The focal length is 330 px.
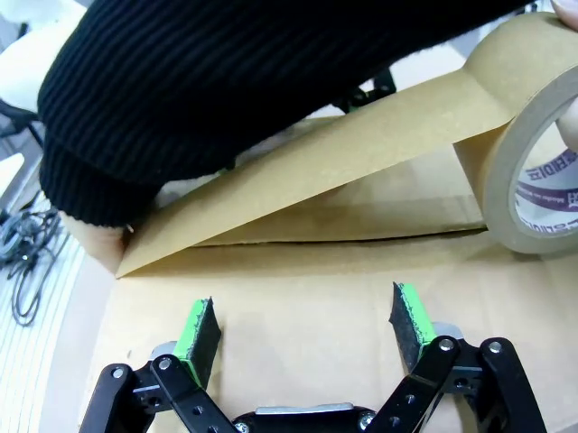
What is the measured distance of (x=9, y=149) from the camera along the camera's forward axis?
2154mm

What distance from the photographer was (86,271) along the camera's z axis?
339 mm

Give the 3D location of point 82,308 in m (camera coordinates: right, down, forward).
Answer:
(-0.229, 0.092, 0.308)

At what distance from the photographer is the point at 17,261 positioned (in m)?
0.56

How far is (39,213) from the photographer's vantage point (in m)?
0.62

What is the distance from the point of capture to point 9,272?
21.53 inches

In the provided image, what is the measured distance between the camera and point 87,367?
262mm

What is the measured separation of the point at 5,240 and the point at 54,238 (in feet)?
0.54

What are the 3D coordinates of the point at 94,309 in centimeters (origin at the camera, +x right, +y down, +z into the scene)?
(-21.0, 9.2, 30.5)

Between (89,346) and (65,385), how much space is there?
0.05m

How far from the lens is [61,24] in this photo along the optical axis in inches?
15.39

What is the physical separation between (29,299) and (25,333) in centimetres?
8.0

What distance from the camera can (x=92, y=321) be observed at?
0.969 ft

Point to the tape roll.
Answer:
(534, 161)
